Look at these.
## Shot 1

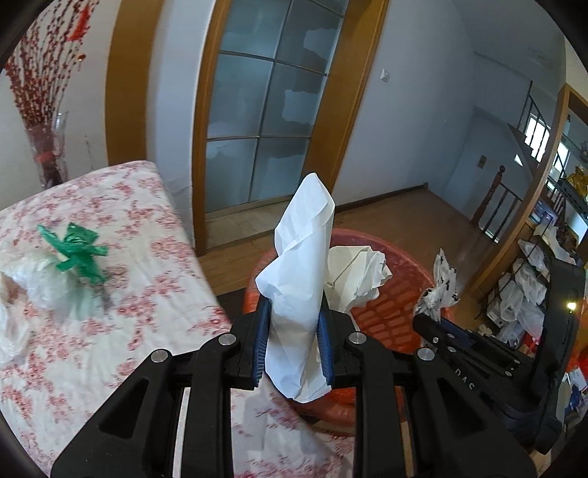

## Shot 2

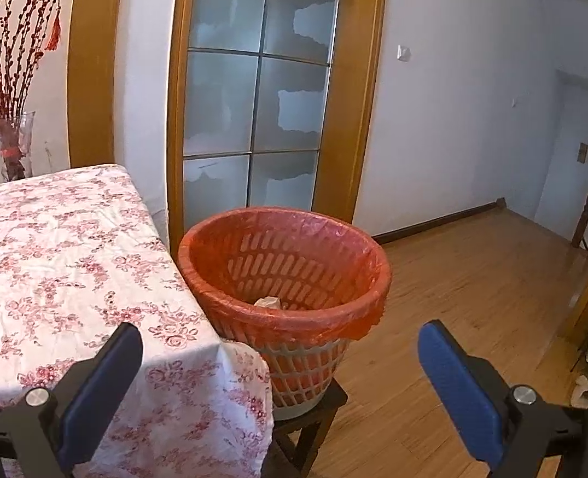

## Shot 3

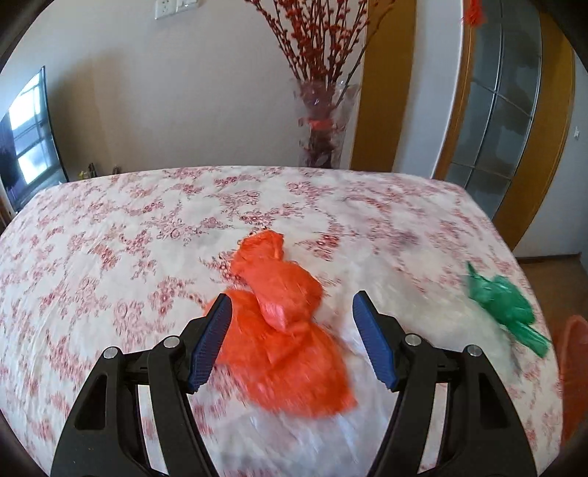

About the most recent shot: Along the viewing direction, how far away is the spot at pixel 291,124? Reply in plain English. The camera sees the spot at pixel 291,124 at a depth of 27.2 in.
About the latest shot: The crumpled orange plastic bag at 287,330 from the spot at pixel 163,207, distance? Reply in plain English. The real-world distance between the crumpled orange plastic bag at 287,330 and the spot at pixel 163,207 is approximately 9.5 in.
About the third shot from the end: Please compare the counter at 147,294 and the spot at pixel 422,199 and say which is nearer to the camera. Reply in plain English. In the comparison between the counter at 147,294 and the spot at pixel 422,199, the closer to the camera is the counter at 147,294.
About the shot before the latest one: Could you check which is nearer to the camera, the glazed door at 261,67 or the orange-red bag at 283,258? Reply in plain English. Checking the glazed door at 261,67 against the orange-red bag at 283,258, the one with less depth is the orange-red bag.
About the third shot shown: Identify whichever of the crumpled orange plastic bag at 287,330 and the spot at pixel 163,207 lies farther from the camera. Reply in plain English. Of the crumpled orange plastic bag at 287,330 and the spot at pixel 163,207, the one sitting further away is the spot at pixel 163,207.
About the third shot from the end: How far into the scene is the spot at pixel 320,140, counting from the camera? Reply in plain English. Relative to the camera, the spot at pixel 320,140 sits at a depth of 60.2 in.
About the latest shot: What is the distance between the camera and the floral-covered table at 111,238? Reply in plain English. The depth of the floral-covered table at 111,238 is 8.7 in.
